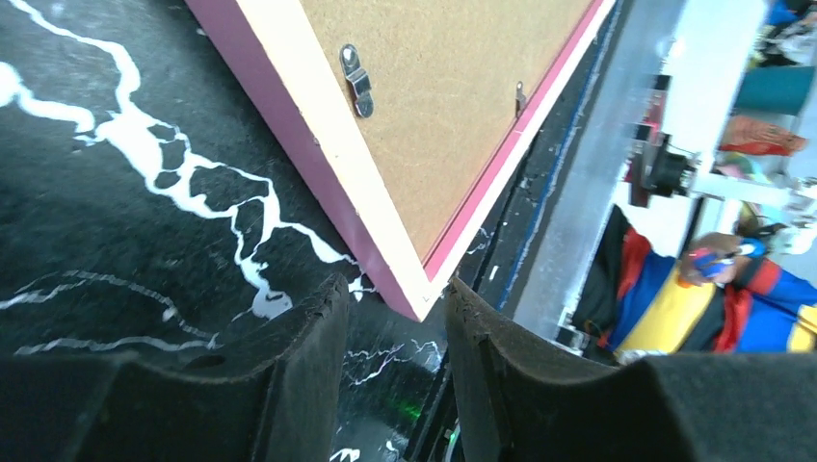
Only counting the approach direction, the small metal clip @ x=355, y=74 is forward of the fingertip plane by 4.2 cm.
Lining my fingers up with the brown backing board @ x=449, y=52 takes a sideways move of 2.3 cm right.
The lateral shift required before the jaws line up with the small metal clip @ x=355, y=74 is 1.2 cm left.
